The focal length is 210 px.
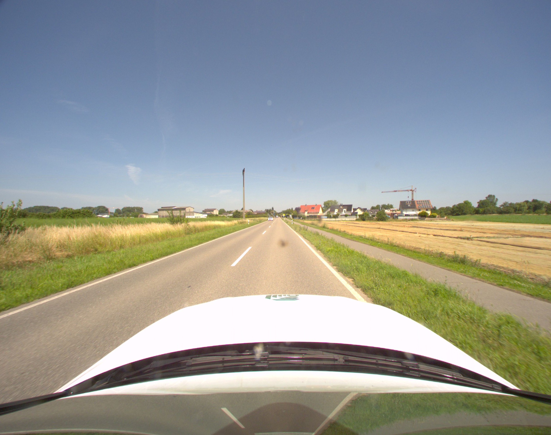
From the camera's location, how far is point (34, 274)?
5344 mm

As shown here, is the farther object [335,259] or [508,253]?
[508,253]

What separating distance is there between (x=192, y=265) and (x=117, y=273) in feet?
6.54

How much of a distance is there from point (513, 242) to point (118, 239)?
27.7 metres

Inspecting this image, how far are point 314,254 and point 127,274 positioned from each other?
20.4 ft

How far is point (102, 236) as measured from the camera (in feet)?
37.8

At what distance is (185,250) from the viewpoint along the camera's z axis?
10.0m

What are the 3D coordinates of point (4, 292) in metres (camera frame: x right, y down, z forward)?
(-5.63, 1.54, 4.23)

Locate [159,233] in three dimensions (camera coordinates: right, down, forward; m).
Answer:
(-8.49, 1.25, 14.67)

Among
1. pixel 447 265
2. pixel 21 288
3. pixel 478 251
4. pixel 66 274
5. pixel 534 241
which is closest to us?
pixel 21 288

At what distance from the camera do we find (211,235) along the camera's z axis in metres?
17.2

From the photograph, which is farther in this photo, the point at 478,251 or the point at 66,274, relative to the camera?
the point at 478,251

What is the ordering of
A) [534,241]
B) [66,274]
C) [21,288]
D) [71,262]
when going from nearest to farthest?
[21,288] → [66,274] → [71,262] → [534,241]

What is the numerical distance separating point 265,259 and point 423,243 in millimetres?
14038

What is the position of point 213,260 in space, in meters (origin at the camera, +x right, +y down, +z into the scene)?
(-2.31, 1.56, 7.30)

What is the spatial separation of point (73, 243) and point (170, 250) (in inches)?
150

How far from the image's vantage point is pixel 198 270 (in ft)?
19.7

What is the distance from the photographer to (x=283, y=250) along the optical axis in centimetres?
933

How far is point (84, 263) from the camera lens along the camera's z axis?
676 cm

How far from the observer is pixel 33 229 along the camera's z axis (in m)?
11.6

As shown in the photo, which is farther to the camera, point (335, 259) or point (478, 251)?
point (478, 251)

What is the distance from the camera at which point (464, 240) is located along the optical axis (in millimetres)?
17918

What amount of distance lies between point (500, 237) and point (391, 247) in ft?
56.7
